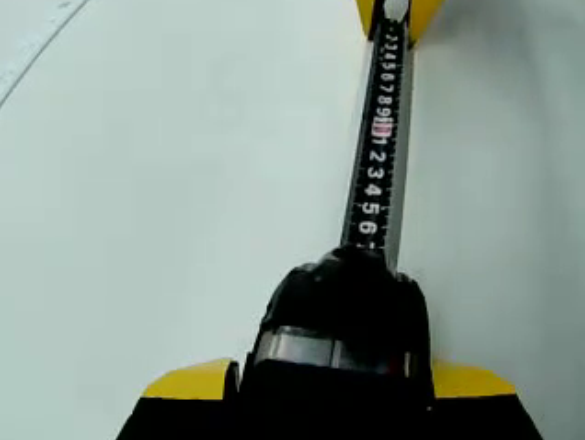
farther from viewpoint the surface at <321, 192> vs the surface at <444, 37>: The surface at <444, 37>
further back: the surface at <475, 69> or the surface at <212, 275>: The surface at <475, 69>
depth difference (the surface at <188, 196> farther than the surface at <539, 383>): 2.9 in
